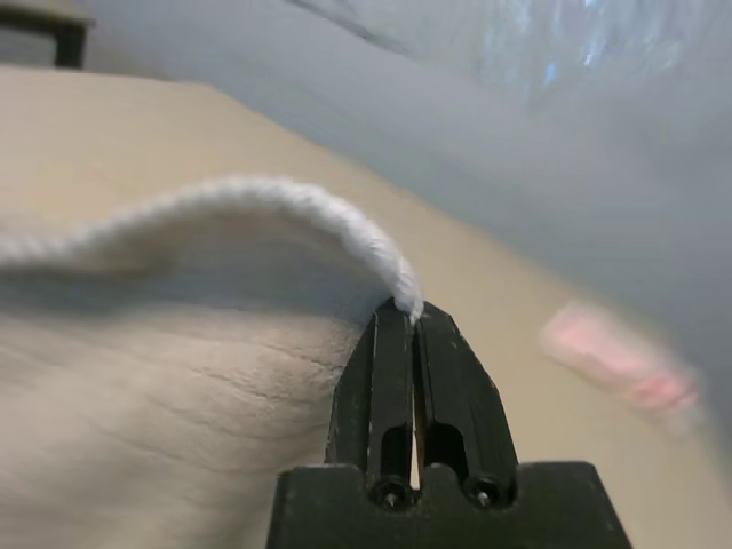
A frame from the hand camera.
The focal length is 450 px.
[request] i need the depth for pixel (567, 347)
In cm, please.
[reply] It's about 60.2 cm away.
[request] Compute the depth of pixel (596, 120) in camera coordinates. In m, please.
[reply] Estimated at 0.783 m.
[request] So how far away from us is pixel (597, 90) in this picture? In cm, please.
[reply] I'd estimate 76.5 cm.
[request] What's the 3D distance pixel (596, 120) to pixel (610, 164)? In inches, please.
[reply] Estimated: 3.2 in.
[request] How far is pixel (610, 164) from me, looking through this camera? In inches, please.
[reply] 31.4 in.
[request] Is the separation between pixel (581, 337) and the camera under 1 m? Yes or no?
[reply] yes
